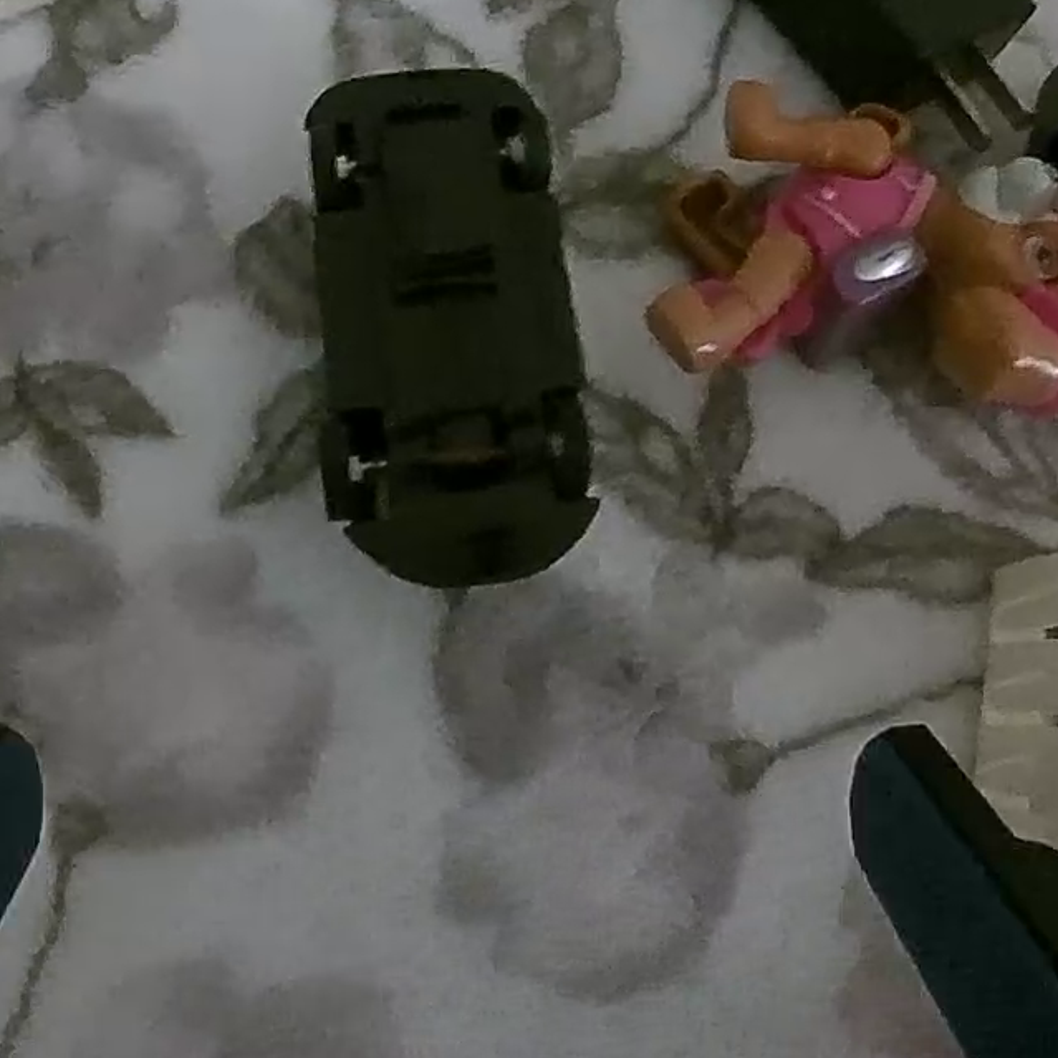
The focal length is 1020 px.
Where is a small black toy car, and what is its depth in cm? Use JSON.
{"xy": [457, 444], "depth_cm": 12.8}
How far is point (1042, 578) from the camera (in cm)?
13.0
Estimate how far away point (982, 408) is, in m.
0.154
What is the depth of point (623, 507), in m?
0.149
